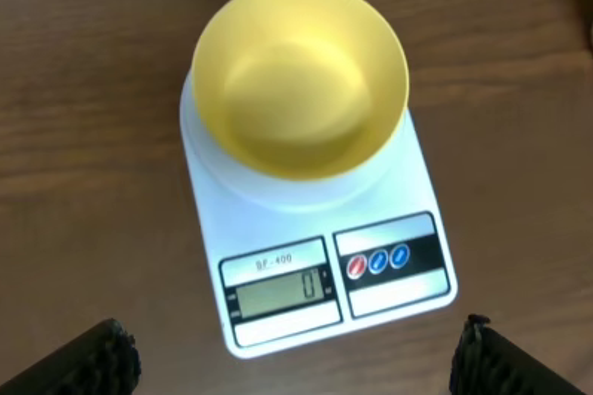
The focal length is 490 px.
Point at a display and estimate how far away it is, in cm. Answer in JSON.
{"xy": [287, 290], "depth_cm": 30.0}
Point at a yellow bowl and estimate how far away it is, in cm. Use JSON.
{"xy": [300, 67], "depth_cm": 30.8}
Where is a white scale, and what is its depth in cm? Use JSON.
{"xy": [330, 265], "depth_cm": 30.5}
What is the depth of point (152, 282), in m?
0.312
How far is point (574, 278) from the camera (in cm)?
33.6
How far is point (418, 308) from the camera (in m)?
0.308
